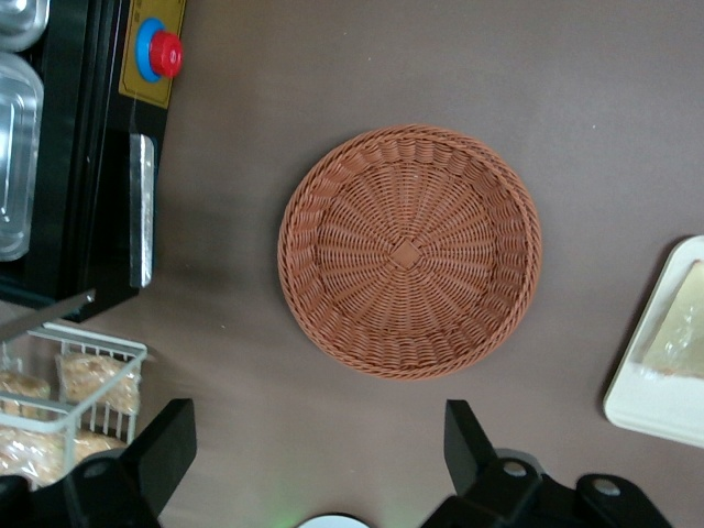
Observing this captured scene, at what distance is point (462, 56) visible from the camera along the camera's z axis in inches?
18.61

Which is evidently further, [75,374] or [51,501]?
[75,374]

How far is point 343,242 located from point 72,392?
409mm

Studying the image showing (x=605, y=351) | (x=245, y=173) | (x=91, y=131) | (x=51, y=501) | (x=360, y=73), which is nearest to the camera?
(x=51, y=501)

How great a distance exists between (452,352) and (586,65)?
358 millimetres

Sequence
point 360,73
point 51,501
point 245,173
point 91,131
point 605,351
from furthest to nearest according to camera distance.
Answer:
point 605,351, point 245,173, point 360,73, point 91,131, point 51,501

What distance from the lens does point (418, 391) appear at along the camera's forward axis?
57.7cm

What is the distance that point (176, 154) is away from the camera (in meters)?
0.513

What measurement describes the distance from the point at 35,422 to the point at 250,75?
1.374 feet

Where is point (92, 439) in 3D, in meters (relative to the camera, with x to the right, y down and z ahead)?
(-0.357, 0.231, 0.577)

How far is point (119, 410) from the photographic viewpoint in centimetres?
56.4

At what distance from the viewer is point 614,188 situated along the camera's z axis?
1.639 ft

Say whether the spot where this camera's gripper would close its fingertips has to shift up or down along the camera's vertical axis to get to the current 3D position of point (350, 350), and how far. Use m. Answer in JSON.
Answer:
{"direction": "down", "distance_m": 0.047}

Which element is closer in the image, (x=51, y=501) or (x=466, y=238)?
(x=51, y=501)

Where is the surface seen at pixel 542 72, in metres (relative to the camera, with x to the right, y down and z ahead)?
(0.209, -0.221, 0.473)

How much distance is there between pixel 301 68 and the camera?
19.04 inches

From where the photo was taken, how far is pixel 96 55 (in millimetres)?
370

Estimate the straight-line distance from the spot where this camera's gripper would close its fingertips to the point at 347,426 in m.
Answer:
0.464

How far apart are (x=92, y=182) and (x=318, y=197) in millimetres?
223

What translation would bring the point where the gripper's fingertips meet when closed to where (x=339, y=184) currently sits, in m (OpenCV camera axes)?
(-0.006, -0.151, 0.330)

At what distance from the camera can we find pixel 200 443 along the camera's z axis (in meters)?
0.614

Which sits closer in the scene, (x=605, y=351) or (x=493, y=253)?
(x=493, y=253)

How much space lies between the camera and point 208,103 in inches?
19.59

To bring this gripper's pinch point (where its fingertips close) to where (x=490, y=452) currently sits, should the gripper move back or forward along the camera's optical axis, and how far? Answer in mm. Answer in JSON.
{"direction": "back", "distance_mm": 48}

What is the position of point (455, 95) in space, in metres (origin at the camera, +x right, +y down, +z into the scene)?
(0.115, -0.198, 0.483)

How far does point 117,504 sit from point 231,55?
500mm

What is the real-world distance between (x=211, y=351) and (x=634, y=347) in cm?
55.2
